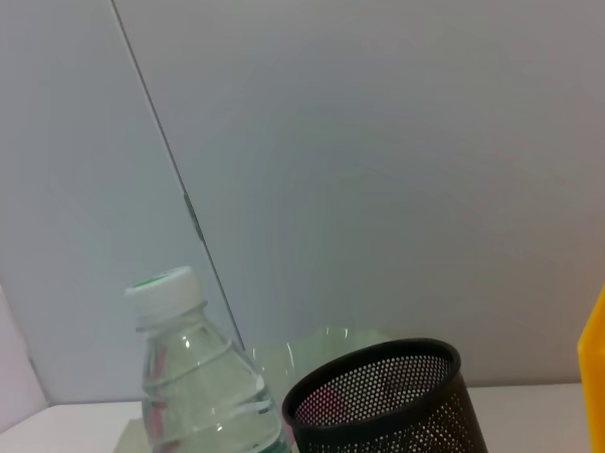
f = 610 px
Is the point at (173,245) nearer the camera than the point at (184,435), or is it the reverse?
The point at (184,435)
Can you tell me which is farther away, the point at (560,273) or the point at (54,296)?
The point at (54,296)
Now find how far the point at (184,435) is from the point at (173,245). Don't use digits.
Thirty-seven centimetres
